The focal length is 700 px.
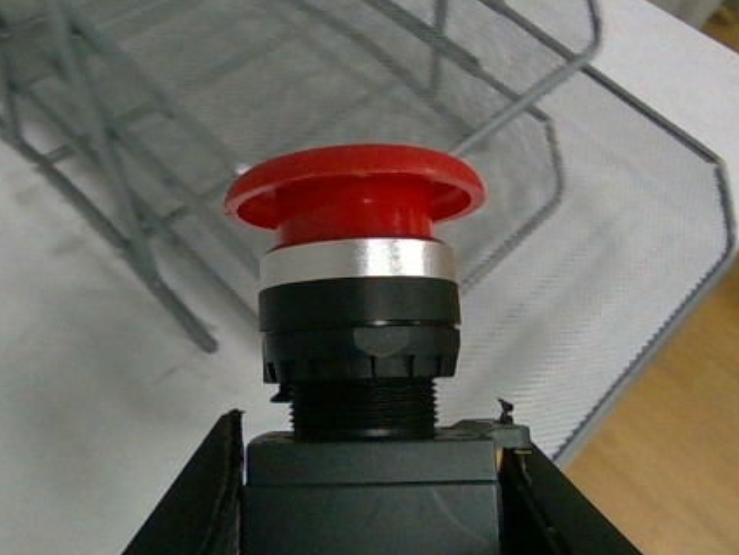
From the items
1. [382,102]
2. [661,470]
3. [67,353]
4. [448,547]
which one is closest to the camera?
[448,547]

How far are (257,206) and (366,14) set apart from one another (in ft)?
1.621

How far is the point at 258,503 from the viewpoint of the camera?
82 millimetres

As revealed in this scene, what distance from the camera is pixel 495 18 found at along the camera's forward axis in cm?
45.4

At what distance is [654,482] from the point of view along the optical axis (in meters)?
1.261

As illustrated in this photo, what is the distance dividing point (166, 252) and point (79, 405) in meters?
0.114

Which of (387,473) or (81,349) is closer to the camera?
(387,473)

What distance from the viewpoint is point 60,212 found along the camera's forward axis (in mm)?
467

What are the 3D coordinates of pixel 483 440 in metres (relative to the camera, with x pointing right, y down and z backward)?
(0.014, 0.020, -0.087)

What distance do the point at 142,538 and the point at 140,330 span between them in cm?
37.9

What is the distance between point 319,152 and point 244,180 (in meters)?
0.011

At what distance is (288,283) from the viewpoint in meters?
0.088

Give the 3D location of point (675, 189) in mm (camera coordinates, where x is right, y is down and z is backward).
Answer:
(177, -51, -425)

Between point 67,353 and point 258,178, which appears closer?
point 258,178

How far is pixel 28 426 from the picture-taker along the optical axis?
38.4 centimetres

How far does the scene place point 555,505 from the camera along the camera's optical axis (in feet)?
0.270

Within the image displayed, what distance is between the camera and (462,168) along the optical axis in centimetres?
9.2

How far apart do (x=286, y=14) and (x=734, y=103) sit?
0.420 meters

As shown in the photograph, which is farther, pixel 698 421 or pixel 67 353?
pixel 698 421

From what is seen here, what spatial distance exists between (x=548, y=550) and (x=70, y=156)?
1.545 feet

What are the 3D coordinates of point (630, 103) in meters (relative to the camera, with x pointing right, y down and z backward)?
(0.151, -0.101, -0.421)

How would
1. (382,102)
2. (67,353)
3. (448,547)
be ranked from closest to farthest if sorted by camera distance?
(448,547)
(67,353)
(382,102)

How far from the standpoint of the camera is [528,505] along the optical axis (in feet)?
0.271
